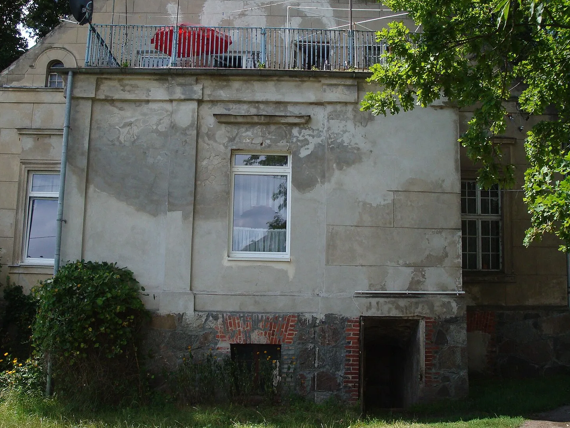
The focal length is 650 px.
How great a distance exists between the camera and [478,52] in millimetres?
8549

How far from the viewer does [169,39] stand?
13.1 metres

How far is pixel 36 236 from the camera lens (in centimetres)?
1375

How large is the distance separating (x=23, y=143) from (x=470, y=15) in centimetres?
982

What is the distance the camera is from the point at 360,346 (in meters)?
10.8

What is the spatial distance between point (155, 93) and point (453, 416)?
290 inches

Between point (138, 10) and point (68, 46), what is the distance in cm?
191

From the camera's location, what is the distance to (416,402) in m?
10.7

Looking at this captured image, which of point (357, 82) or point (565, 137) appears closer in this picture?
point (565, 137)

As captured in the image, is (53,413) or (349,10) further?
(349,10)

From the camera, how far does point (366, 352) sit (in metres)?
12.6

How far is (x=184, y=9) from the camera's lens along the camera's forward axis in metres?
16.0

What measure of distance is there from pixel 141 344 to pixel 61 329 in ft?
4.31

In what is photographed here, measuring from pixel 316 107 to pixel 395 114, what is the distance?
1403 mm

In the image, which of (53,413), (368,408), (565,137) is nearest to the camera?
(565,137)

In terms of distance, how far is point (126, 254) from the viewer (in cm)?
1126

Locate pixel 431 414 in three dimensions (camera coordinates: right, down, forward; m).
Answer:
(2.32, 3.16, 10.28)

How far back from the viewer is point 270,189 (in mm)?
11455

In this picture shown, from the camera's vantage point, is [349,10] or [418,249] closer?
[418,249]

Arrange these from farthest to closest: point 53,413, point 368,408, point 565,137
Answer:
point 368,408 > point 53,413 > point 565,137

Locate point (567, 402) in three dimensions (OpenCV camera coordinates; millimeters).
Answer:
(4652, 3103, 10675)

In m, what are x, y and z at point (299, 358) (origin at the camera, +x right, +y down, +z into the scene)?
(0.24, 2.37, 10.74)

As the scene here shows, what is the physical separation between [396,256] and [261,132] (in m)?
3.18
